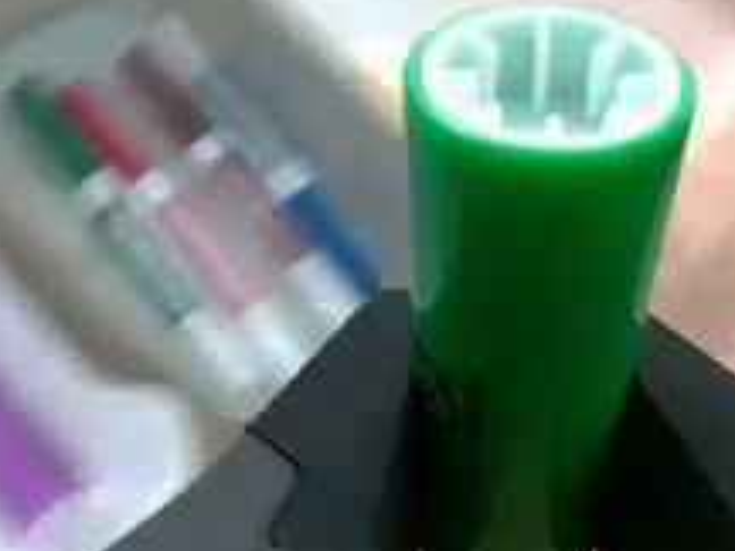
From where the picture was taken, the point at column 532, row 219 is about 70mm away.
From where the picture was taken, the green marker at column 535, row 307 is about 75mm away.
From where the picture was taken, the point at column 576, row 45 is about 74mm away.
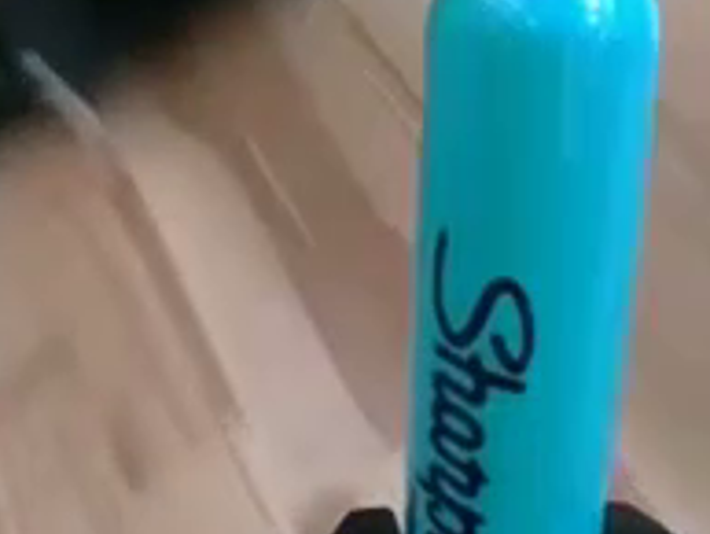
From where the picture was taken, the teal marker at column 531, row 241 is about 84mm away.
From where the picture was taken, the point at column 443, row 499 is about 90mm away.
From where the picture was taken, the point at column 104, row 163 is about 452mm away.
